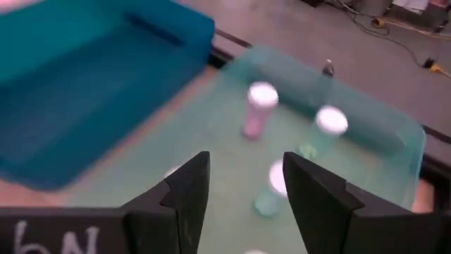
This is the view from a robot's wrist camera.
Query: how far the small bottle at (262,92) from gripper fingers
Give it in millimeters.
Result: 127
